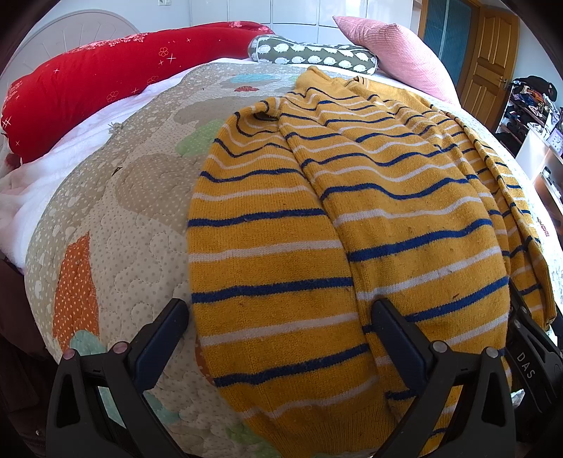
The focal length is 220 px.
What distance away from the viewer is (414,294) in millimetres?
89

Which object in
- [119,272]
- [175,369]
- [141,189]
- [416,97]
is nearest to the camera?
[175,369]

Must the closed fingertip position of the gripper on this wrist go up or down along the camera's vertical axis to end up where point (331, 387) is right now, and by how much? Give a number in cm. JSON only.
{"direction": "down", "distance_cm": 3.2}

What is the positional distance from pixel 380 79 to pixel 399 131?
535 millimetres

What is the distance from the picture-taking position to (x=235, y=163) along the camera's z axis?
160 millimetres

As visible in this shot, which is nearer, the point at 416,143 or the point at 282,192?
the point at 282,192

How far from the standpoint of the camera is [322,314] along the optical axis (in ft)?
0.311

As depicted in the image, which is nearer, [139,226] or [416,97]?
[139,226]

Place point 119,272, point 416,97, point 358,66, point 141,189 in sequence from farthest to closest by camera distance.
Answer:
1. point 358,66
2. point 416,97
3. point 141,189
4. point 119,272

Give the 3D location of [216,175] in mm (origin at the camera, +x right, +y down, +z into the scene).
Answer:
(-45, -44, 146)

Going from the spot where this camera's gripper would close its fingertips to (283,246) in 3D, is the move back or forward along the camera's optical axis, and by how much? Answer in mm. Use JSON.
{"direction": "back", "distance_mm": 21}

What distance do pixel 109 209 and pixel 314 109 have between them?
9.60 inches

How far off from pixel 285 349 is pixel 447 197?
14.1 cm

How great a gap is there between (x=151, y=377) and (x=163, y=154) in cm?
20.2

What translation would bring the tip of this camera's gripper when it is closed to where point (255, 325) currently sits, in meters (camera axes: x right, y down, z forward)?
(-0.011, 0.005, -0.040)

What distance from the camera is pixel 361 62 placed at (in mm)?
481

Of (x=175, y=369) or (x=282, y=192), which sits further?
(x=282, y=192)

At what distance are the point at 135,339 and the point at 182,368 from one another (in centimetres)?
3.6

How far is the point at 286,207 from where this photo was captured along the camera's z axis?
0.123 metres

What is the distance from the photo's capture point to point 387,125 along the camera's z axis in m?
0.195

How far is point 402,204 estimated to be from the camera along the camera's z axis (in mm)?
121

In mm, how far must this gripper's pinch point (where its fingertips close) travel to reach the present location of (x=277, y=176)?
76

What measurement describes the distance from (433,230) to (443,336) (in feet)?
0.197

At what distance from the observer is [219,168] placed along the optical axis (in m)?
0.152

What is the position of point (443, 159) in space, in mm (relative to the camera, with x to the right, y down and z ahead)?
(144, -68, 140)

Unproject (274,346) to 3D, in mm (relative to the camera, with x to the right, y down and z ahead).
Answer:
(-2, 48, 87)

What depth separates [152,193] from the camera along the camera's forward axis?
14.5 cm
